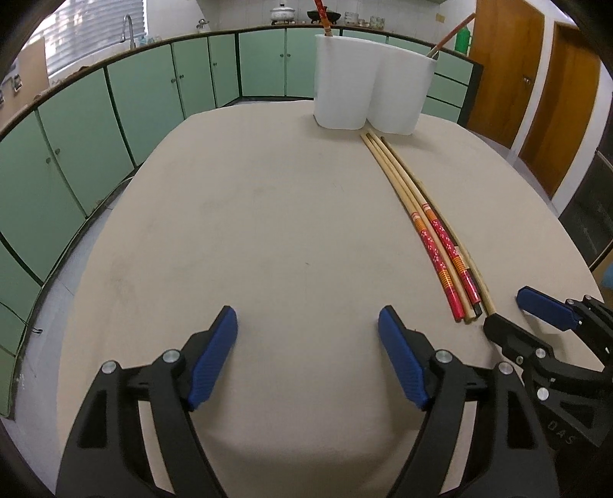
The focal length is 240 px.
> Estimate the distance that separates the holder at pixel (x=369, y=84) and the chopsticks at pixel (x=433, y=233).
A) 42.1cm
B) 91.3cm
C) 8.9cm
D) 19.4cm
D
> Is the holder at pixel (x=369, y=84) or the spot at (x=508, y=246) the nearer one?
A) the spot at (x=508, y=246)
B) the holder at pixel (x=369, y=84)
A
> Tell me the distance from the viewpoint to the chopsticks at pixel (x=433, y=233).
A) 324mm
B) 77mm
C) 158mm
C
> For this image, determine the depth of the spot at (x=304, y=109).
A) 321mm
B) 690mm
A
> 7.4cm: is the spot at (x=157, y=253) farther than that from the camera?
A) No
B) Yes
B
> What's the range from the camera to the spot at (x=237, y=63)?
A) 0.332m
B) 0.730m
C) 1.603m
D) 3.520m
C
